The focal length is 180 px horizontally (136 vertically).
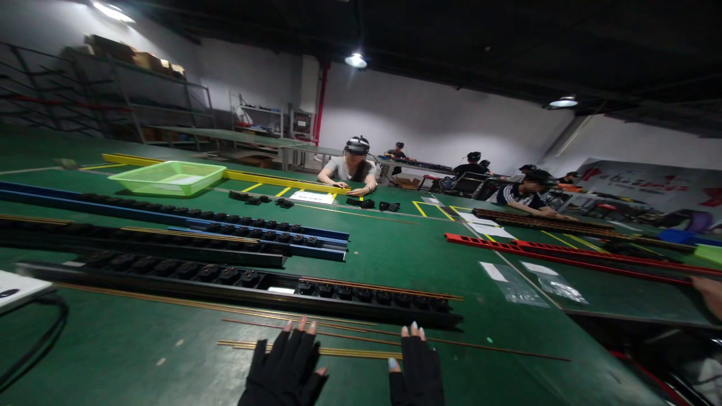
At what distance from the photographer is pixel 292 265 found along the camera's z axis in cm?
50.5

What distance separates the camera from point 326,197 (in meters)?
1.056

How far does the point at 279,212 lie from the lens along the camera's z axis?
798mm

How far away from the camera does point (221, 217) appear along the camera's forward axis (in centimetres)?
59.4

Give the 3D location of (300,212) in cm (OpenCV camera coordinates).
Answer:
(-30.7, 6.5, 83.8)

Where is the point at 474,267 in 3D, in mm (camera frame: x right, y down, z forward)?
(391, 315, 631)

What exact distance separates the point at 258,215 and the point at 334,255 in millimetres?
418

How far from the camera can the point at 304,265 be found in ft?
1.677

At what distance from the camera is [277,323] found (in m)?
0.352

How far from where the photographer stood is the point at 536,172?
6.129 ft

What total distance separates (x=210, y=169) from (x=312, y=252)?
100.6 centimetres

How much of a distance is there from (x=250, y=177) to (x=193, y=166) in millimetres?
333

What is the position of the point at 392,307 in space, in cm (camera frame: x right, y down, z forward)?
(6.0, 30.4, 37.9)

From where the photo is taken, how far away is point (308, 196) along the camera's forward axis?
40.22 inches

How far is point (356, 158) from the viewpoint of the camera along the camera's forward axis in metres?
1.442
